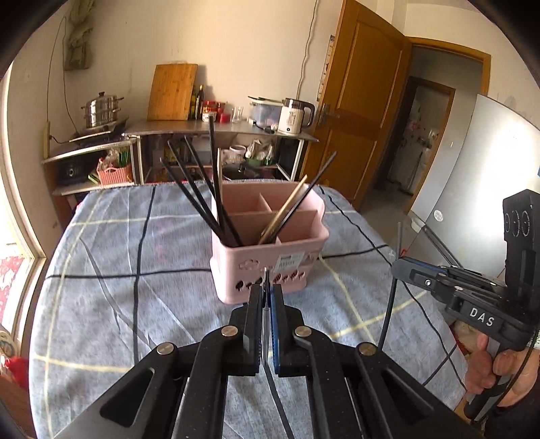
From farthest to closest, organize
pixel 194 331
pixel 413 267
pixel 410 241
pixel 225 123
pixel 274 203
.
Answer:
pixel 410 241 > pixel 225 123 > pixel 274 203 > pixel 194 331 > pixel 413 267

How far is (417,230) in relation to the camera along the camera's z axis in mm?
2104

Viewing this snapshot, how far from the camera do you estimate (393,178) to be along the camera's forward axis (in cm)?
305.1

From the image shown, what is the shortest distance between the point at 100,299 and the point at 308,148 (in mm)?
1486

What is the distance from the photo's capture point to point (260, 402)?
0.613 ft

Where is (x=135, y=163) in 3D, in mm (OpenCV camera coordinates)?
(-769, -428, 981)

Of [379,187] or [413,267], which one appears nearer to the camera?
[413,267]

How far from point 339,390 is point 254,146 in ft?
5.167

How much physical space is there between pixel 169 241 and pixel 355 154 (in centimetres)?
165.8

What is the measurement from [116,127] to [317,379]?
139.5 cm

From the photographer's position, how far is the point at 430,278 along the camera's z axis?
12.8cm

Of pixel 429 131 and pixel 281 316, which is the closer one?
pixel 281 316

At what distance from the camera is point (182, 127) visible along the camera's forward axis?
3.419ft

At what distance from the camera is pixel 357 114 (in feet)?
4.219

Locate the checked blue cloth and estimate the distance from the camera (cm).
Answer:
[134, 270], 28.8 cm

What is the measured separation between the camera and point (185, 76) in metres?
1.033

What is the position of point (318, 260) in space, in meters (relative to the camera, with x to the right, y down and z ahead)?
(0.098, 0.047, 0.391)

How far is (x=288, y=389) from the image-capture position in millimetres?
204
